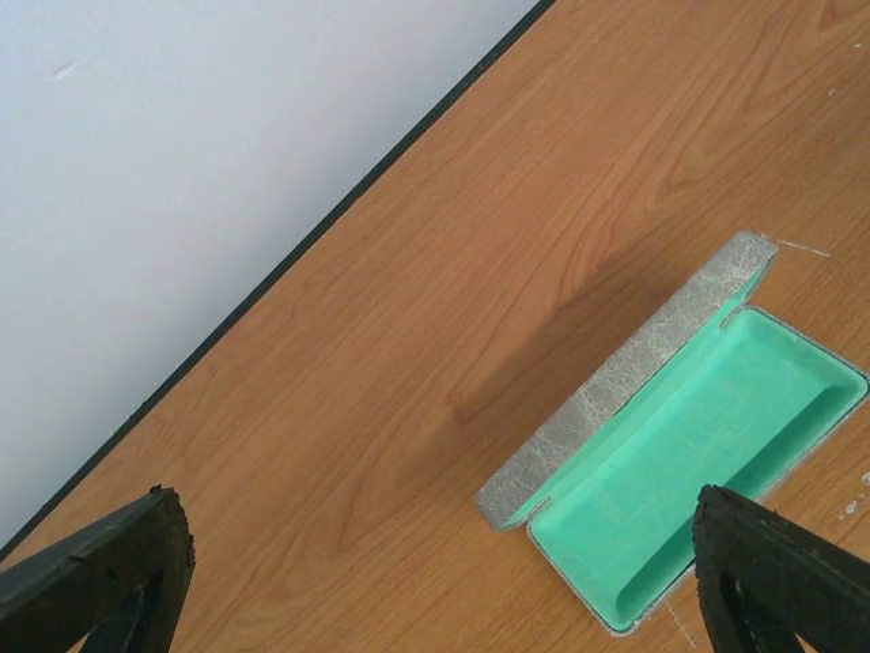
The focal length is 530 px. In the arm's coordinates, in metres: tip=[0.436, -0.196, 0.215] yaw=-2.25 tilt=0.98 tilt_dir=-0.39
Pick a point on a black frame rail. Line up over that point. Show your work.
Black frame rail: at (303, 246)
Spot straight below the gripper: (601, 575)
Error right in the picture ≈ -0.215 m
Error up in the picture ≈ 0.265 m
Picture right, in the arm's axes = (cos(yaw), sin(yaw)) = (cos(-2.25), sin(-2.25)) = (-0.628, -0.778)
Picture up, in the arm's axes = (-sin(yaw), cos(yaw)) = (0.778, -0.628)
Move = error right × picture right + error up × picture up = -0.215 × (-0.628, -0.778) + 0.265 × (0.778, -0.628) = (0.341, 0.001) m
New position = tip + move = (0.436, -0.196) + (0.341, 0.001) = (0.777, -0.195) m
Distance to move = √(0.341² + 0.001²) = 0.341 m
Lined up already (within 0.02 m)? 0.341 ≥ 0.02, so no
